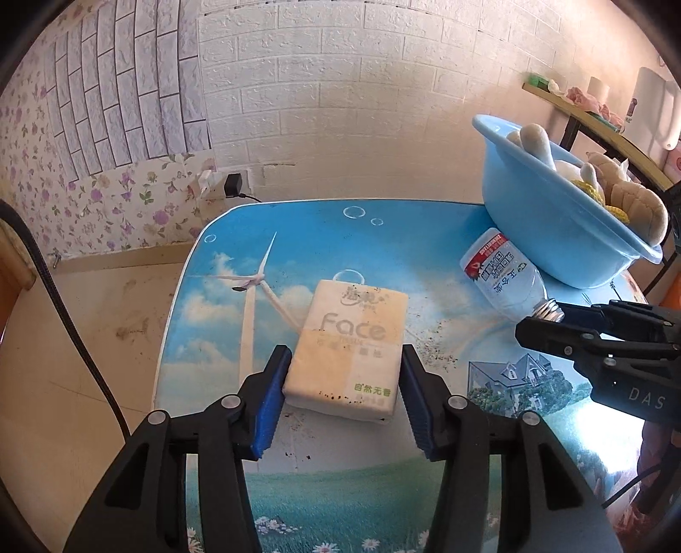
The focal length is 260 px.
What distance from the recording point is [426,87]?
50.8 centimetres

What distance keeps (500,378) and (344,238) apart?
0.492 ft

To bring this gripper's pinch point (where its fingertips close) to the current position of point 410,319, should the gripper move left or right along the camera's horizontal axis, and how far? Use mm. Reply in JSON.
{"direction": "right", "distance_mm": 42}

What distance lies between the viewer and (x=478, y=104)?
1.740 feet

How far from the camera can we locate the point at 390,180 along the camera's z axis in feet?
2.42

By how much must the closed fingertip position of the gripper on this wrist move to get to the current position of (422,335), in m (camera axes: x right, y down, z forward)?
(0.048, -0.004, 0.017)

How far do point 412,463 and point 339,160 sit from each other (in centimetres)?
72.1

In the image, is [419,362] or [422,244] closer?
[419,362]

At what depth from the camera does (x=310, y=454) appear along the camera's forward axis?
103 mm

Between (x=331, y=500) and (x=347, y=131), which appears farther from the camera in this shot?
(x=347, y=131)

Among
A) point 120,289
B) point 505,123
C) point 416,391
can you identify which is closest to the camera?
point 416,391

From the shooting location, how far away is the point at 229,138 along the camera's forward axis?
578 mm

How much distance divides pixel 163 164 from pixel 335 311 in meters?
0.80

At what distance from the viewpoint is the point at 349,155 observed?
0.67m

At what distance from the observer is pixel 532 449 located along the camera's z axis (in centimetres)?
4.8

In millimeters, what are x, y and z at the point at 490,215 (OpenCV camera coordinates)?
(149, -68, 224)

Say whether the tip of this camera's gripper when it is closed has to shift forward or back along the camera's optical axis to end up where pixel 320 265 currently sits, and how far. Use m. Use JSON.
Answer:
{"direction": "forward", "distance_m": 0.050}

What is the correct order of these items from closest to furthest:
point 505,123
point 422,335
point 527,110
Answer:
point 422,335 → point 505,123 → point 527,110

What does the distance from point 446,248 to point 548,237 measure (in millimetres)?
91

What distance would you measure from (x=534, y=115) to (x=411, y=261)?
83.8 centimetres

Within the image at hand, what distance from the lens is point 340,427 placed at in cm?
11.2

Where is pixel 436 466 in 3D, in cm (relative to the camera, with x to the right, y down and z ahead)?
(4.6, 8.8, 9.8)

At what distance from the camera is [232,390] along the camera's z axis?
120mm

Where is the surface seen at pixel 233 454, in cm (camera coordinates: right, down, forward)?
(-2.9, 4.5, 5.4)

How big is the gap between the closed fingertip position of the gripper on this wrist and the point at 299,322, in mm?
34

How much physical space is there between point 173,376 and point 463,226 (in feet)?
0.85

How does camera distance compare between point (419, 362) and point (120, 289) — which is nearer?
point (419, 362)
